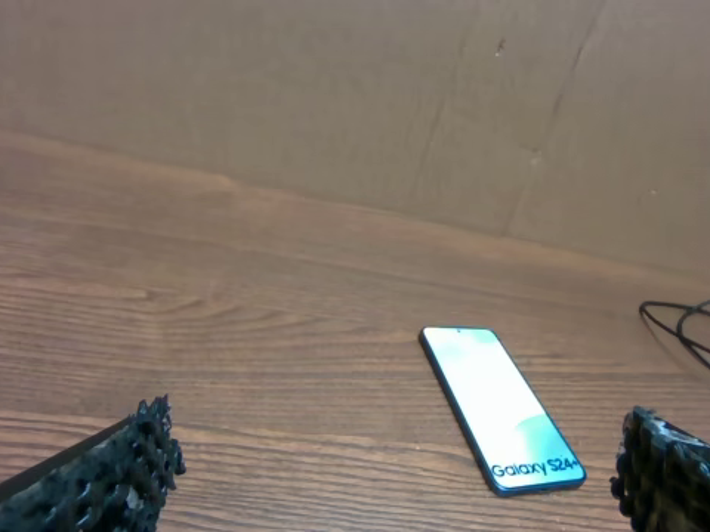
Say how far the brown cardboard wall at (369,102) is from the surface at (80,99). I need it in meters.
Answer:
0.322 meters
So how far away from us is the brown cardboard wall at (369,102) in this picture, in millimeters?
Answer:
575 millimeters
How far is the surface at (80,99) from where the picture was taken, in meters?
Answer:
0.562 meters
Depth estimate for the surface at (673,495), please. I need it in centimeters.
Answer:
7.7 centimeters
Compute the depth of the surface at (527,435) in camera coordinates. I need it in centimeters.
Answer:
33.2 centimeters
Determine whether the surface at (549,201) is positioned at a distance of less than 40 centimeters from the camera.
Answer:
no
